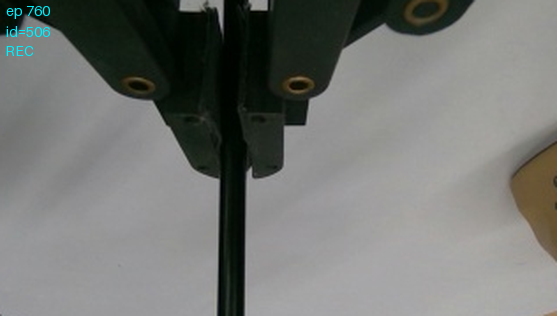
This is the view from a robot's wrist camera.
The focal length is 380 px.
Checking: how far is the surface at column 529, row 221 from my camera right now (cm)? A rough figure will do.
Approximately 22 centimeters.
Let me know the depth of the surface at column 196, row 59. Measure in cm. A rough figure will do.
Approximately 7 centimeters.
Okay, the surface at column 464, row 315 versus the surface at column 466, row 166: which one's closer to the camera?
The surface at column 466, row 166.
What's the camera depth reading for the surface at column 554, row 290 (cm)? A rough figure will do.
Approximately 32 centimeters.
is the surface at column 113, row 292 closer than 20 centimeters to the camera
No.
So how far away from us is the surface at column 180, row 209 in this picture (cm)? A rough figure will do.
Approximately 26 centimeters.
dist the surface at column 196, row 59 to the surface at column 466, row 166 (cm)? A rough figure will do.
Approximately 21 centimeters.
